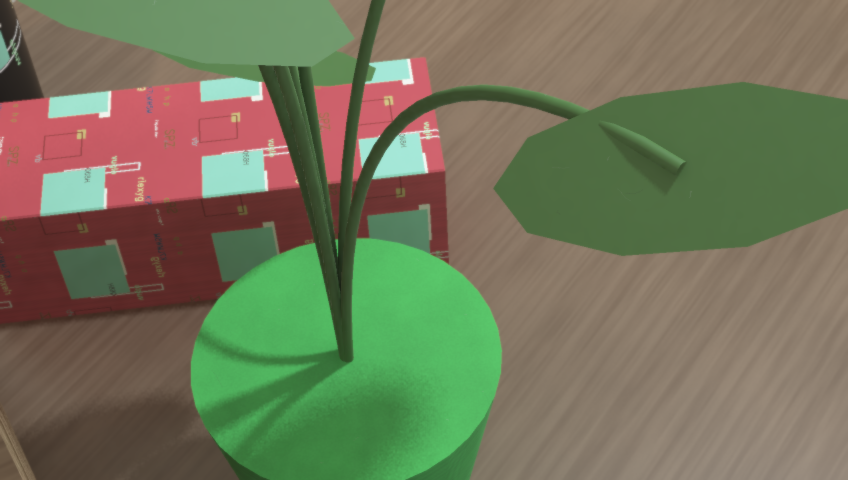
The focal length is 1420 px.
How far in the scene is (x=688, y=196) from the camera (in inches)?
12.22

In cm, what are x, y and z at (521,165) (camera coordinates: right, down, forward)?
(2.3, -1.7, 33.0)

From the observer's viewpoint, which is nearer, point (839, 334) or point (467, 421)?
point (467, 421)

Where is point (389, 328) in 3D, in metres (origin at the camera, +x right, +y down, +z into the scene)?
(-0.013, 0.034, 0.539)

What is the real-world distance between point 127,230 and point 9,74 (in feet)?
0.39

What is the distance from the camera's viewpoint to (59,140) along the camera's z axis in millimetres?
657

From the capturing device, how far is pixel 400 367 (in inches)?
20.75

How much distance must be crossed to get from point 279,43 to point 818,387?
41.0 cm

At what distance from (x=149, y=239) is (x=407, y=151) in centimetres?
12.5

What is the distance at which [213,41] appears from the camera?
0.30 meters

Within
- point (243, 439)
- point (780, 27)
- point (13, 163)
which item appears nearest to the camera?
point (243, 439)

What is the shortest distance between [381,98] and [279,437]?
0.694ft

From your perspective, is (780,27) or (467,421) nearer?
(467,421)

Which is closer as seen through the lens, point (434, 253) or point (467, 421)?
point (467, 421)

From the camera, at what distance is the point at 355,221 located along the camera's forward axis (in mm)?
453

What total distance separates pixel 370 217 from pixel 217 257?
0.07 metres

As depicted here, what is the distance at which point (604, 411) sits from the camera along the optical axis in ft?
2.08

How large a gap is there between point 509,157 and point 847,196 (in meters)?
0.45

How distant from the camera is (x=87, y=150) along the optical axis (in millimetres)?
652

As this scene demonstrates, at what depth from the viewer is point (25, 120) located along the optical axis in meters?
0.67

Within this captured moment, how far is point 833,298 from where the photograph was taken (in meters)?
0.67

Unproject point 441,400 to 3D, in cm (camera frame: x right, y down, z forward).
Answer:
(0.6, 5.9, 51.7)

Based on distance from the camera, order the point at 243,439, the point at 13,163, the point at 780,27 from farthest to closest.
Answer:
the point at 780,27 → the point at 13,163 → the point at 243,439
